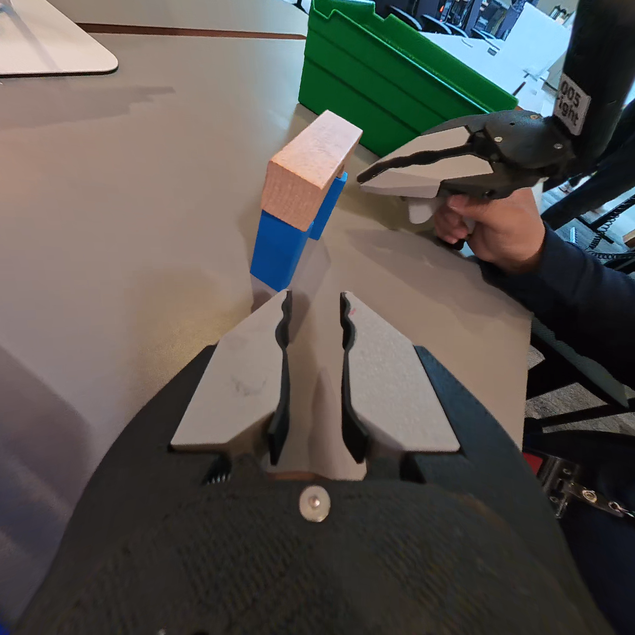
Depth estimate for the surface at (129, 51), please. Measure in inches.
=> About 11.9 inches.
farther from camera: the surface at (528, 57) or the surface at (354, 397)?
=> The surface at (528, 57).
Which is closer to where the photo was taken from, the surface at (181, 352) or the surface at (259, 40)?
=> The surface at (181, 352).
What distance is there between the surface at (259, 40) and the surface at (181, 352) (inches)?
=> About 22.6 inches.
How far is it from the surface at (192, 386) over to the surface at (354, 397) (inches)?
=> About 1.9 inches.
For the surface at (192, 386) and the surface at (117, 109), which is farther from the camera?
=> The surface at (117, 109).
What's the as-the-crow-flies distance from the surface at (528, 57) to the surface at (117, 109) (inches)?
=> About 137.1 inches.
